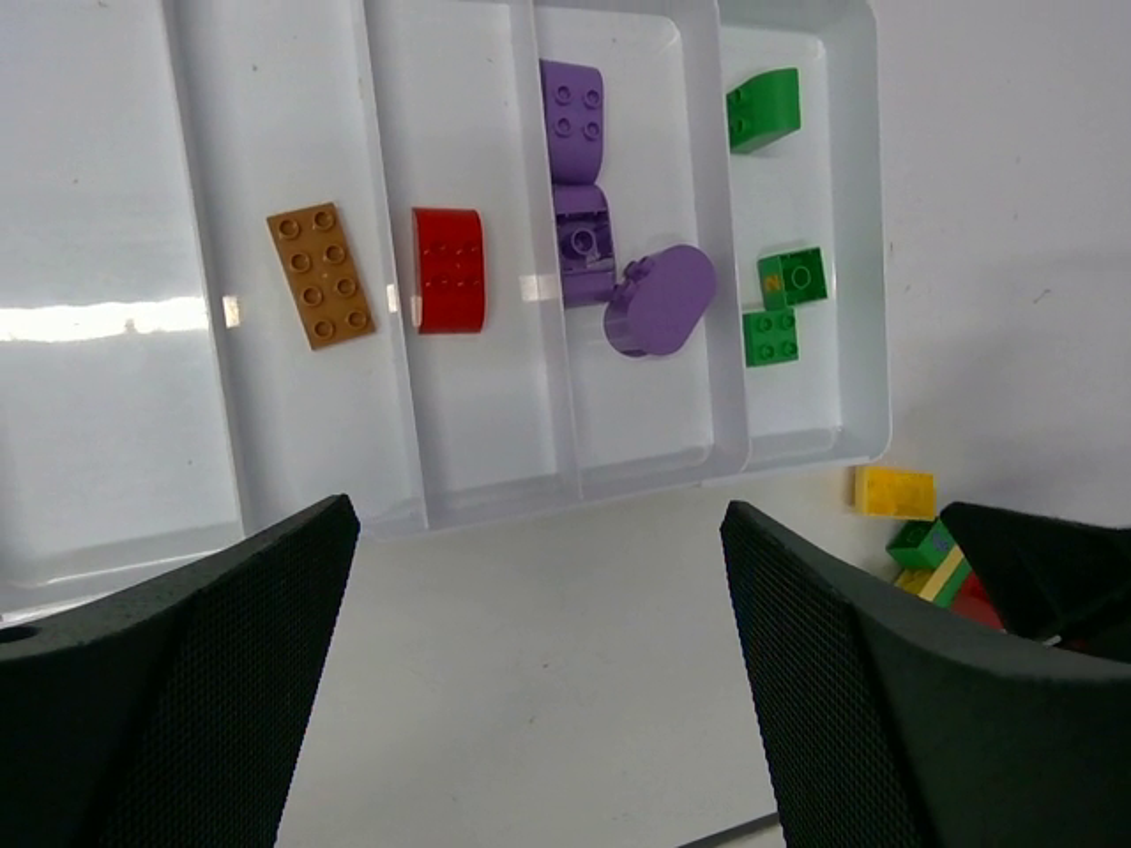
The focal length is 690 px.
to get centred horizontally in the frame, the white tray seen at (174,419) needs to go right.
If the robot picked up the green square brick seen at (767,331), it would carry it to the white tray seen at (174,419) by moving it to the left in the frame.
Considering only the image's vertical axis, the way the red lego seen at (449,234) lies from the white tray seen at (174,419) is up.
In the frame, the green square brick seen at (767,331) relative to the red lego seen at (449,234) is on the right.
